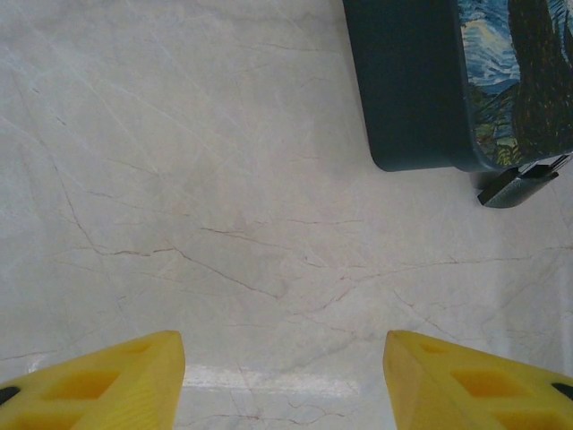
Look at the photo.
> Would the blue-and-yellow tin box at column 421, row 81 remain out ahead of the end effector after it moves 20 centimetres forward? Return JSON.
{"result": false}
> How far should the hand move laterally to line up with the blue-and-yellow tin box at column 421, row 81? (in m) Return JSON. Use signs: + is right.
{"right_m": 0.056}
